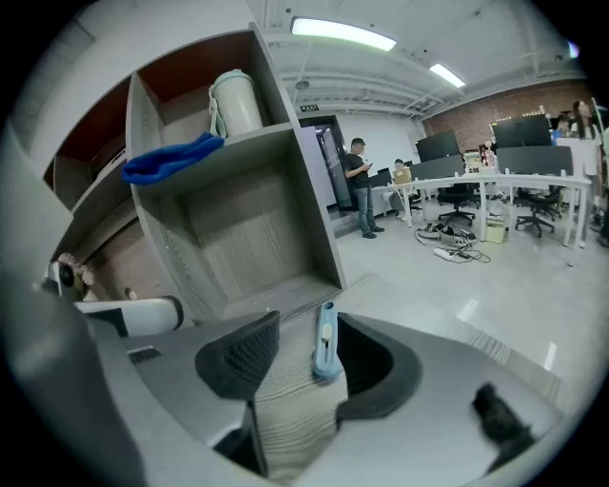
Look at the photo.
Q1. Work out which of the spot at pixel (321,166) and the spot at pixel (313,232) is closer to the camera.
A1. The spot at pixel (313,232)

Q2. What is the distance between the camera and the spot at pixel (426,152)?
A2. 142.9 cm

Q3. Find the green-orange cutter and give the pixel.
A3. Not visible

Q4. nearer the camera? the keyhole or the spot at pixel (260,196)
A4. Not in this picture

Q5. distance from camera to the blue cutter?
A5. 13.0 cm

